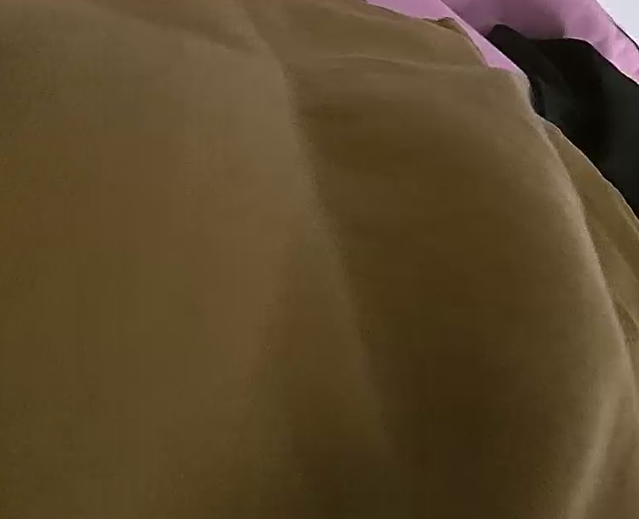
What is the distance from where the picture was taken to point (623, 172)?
1.097ft

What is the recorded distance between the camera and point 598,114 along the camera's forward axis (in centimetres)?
32.9

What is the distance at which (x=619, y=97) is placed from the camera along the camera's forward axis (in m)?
0.330

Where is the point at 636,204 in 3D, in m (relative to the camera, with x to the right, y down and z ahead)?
(0.240, -0.045, 0.343)

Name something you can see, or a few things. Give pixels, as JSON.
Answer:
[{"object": "mustard-brown garment", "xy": [222, 330]}]

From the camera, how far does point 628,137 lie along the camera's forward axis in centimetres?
32.4

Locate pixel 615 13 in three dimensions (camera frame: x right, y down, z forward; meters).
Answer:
(0.258, -0.226, 0.375)

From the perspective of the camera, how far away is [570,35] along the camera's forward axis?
1.251 ft

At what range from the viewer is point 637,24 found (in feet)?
1.244

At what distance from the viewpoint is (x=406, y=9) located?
261 millimetres

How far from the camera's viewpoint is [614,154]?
1.080ft
